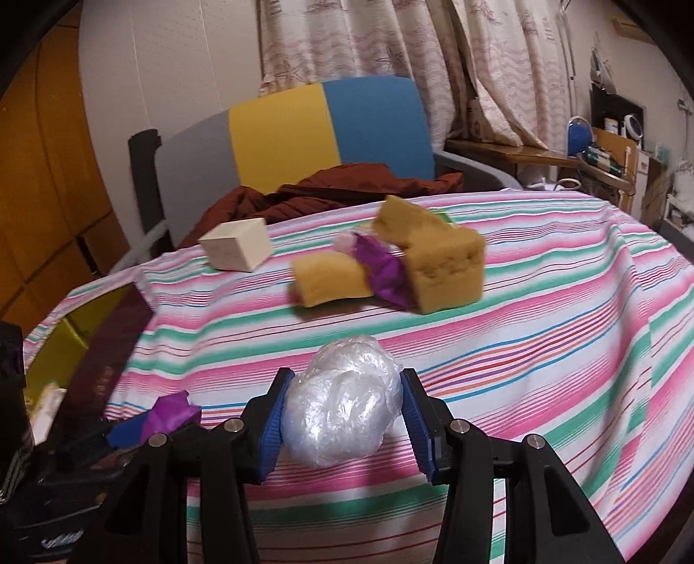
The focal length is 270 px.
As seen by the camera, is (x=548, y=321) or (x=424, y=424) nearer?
(x=424, y=424)

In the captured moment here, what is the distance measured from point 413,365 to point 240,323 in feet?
0.535

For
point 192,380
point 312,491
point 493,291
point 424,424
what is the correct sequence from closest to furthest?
point 424,424 → point 312,491 → point 192,380 → point 493,291

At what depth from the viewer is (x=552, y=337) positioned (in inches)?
6.58

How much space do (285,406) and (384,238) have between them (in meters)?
0.170

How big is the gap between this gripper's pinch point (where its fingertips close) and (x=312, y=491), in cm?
6.9

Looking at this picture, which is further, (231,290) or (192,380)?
(231,290)

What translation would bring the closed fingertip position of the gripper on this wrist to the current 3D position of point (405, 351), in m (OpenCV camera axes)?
(0.043, -0.002, 0.060)

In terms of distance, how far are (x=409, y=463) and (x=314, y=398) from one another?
78 mm

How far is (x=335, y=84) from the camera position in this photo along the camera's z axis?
75.6cm

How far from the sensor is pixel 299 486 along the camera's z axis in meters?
0.121

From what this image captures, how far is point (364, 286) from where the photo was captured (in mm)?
217

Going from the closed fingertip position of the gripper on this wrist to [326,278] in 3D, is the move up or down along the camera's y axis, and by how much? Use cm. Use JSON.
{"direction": "up", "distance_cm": 5.7}

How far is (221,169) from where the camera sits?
833mm

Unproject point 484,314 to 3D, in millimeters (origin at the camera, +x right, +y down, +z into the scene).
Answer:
(118, 9, 204)

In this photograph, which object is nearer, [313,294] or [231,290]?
[313,294]

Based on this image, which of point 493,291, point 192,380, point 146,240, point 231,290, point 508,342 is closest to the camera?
point 508,342

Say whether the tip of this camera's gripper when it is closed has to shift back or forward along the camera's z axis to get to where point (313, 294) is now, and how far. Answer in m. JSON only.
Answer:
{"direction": "forward", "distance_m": 0.085}

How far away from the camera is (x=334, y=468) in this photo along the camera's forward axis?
128 mm

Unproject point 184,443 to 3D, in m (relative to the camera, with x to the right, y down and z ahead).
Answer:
(-0.050, 0.044, 0.064)

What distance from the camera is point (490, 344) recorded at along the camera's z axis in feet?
0.586

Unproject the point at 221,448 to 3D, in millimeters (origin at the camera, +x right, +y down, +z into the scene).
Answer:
(-36, 42, 63)

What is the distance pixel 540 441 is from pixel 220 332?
256mm

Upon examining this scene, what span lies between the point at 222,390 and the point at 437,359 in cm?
16.2

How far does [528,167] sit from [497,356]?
106.7 cm

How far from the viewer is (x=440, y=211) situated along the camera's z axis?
0.382 meters

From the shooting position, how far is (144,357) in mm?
224
